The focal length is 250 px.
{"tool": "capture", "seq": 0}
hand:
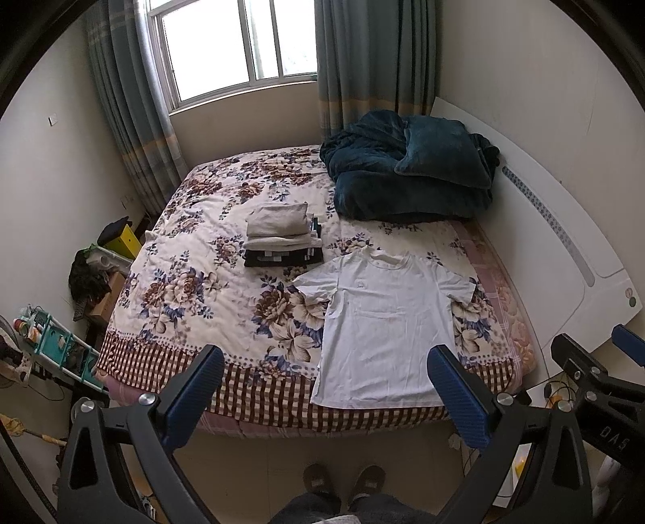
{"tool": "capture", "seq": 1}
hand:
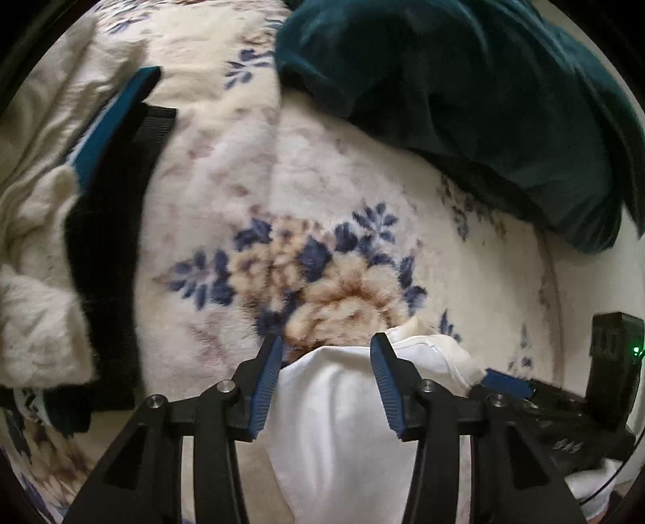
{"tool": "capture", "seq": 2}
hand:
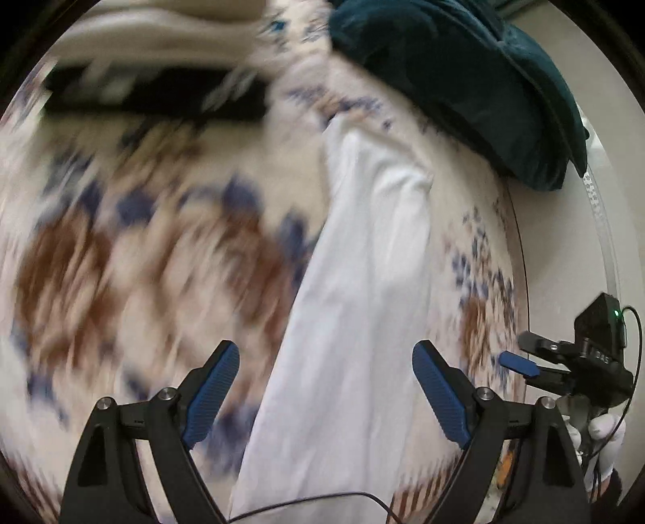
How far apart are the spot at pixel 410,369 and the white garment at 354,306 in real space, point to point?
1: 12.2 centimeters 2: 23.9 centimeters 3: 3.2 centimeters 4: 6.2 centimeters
1
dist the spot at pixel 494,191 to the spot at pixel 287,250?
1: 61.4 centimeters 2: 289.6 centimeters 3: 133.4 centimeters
1
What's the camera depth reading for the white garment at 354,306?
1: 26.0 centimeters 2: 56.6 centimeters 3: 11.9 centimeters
1
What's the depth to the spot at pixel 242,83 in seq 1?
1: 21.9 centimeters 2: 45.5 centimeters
1
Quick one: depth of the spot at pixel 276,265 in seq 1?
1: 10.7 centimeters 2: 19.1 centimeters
2
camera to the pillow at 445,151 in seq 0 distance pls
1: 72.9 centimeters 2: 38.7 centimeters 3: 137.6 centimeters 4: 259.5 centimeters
1
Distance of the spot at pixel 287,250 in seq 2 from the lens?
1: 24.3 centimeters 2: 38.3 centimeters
1
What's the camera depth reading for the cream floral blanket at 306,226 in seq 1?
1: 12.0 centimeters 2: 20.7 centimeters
2
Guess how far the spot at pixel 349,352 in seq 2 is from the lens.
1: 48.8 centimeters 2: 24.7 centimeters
2
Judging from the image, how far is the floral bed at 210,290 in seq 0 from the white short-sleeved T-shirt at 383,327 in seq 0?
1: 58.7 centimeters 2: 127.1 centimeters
1
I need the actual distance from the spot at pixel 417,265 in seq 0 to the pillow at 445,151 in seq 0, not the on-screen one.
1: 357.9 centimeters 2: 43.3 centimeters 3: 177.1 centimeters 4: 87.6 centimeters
2
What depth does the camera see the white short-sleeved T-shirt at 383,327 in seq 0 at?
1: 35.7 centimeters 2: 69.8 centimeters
2
